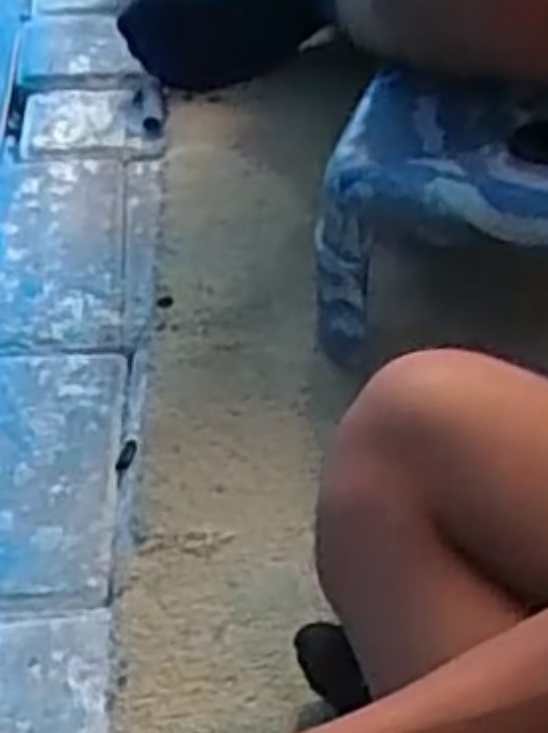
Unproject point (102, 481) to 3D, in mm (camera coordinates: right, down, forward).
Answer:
(-108, 72, 754)

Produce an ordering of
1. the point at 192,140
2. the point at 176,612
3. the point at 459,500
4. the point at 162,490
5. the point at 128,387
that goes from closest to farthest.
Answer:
the point at 459,500 < the point at 176,612 < the point at 162,490 < the point at 128,387 < the point at 192,140

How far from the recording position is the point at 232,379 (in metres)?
0.80

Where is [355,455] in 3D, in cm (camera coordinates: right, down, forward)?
(3.6, 4.0, 53.0)

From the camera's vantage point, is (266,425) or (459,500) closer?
(459,500)

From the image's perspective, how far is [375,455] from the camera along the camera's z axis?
528 millimetres

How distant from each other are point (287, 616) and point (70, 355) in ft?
0.90

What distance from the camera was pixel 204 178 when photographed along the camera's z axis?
3.147 feet

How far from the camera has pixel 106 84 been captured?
106.4 cm

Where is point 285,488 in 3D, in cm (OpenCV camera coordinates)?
(0.7, 7.5, 72.4)

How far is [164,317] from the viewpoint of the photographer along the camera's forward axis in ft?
2.79

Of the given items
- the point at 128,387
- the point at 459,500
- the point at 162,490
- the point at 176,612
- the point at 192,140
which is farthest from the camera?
the point at 192,140

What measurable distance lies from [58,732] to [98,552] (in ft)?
0.39

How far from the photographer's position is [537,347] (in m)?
0.79

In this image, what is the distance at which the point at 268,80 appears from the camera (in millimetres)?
1031

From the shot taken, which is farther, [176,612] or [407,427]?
[176,612]

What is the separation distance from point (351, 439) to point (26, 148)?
56.5 centimetres

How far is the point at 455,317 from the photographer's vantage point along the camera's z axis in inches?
30.38

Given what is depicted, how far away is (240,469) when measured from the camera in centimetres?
73.9

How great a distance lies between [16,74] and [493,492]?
0.72 metres

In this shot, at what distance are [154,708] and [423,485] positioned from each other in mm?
206

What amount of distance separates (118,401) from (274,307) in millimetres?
127

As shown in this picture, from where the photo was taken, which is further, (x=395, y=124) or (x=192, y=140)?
(x=192, y=140)
